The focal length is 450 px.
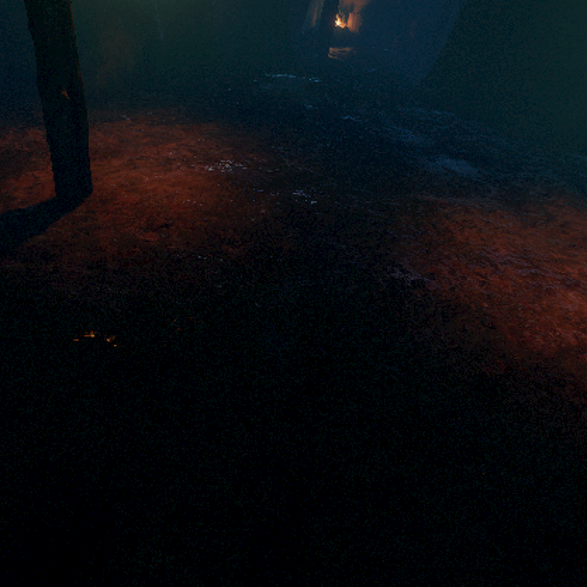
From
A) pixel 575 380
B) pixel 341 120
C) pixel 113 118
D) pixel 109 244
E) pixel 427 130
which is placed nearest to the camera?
pixel 575 380

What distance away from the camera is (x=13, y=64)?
380 inches

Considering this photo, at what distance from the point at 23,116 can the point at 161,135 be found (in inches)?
105

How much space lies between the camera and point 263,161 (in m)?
8.41

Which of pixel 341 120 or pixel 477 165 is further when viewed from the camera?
pixel 341 120

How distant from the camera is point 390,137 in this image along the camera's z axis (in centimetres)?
1084

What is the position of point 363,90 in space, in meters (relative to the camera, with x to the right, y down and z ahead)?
(1.99, -6.05, 14.29)

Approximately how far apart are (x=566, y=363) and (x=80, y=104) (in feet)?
21.6

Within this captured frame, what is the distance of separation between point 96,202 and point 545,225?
736 centimetres

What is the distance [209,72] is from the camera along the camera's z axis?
12.5 metres

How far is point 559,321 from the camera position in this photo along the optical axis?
5.89 meters

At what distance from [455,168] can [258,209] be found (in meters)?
5.09

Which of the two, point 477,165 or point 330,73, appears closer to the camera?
point 477,165

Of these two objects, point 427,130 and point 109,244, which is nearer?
point 109,244

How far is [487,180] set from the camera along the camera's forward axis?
9.79 meters

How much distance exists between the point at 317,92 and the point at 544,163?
19.6ft

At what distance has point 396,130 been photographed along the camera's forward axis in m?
11.5

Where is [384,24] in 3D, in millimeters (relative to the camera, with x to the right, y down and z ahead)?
(3878, -11899, 21504)

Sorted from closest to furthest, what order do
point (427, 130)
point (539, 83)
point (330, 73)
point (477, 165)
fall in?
point (477, 165) < point (427, 130) < point (539, 83) < point (330, 73)

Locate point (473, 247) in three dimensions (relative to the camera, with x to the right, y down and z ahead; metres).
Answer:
(2.62, -0.67, 7.09)

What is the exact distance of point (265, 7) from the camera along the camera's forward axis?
45.1 feet

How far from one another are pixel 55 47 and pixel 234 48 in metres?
10.5

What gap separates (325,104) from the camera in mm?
12321
